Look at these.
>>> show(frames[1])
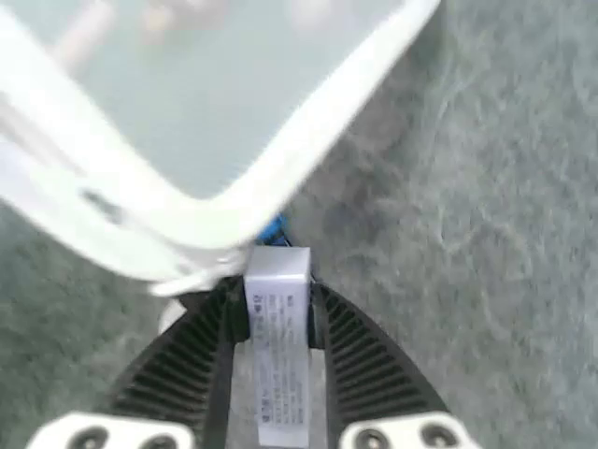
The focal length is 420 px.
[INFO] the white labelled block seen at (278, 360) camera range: 5.1 in
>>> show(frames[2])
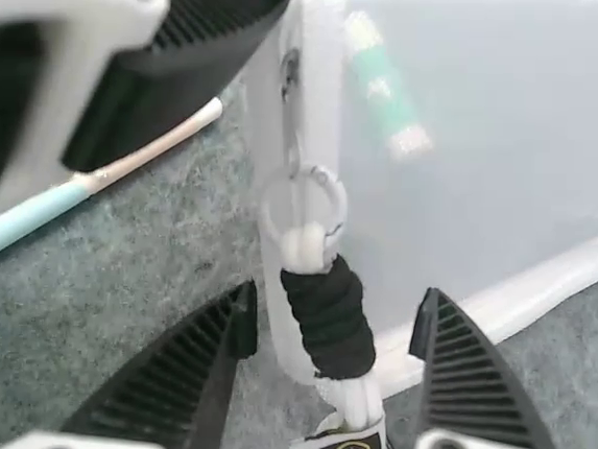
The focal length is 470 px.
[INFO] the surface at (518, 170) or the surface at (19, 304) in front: the surface at (19, 304)
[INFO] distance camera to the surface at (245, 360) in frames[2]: 7.8 in
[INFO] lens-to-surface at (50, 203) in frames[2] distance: 7.8 in
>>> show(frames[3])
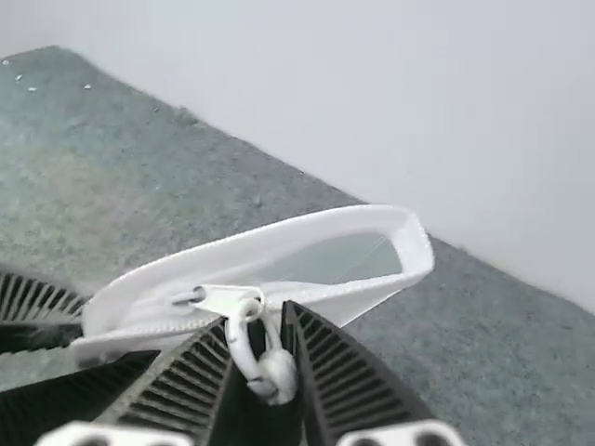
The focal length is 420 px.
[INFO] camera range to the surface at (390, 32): 15.5 in
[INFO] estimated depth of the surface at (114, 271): 14.2 in
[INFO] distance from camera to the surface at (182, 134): 20.4 in
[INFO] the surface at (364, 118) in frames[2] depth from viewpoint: 9.4 in
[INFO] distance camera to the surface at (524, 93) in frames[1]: 9.1 in
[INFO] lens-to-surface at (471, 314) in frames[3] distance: 15.7 in
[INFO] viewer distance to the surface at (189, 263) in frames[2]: 8.2 in
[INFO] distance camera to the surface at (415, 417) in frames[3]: 3.2 in
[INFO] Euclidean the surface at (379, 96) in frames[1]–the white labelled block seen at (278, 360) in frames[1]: 5.9 in
